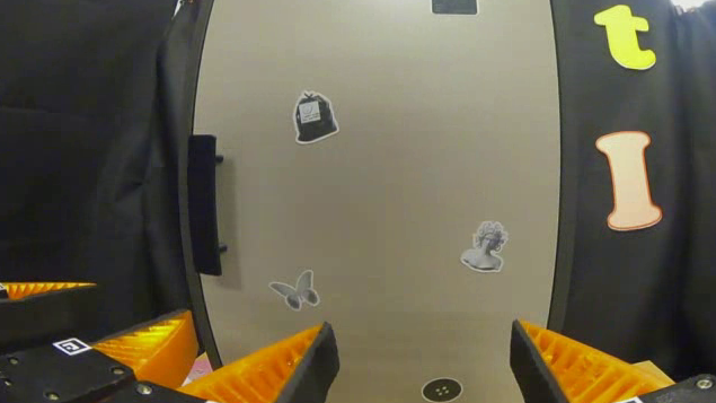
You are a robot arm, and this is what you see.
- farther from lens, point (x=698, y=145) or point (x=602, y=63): Point (x=602, y=63).
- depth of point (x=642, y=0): 76.9 cm.
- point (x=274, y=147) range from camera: 33.9 cm.
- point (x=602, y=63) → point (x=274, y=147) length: 98.8 cm.
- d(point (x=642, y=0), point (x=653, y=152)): 67.8 cm.
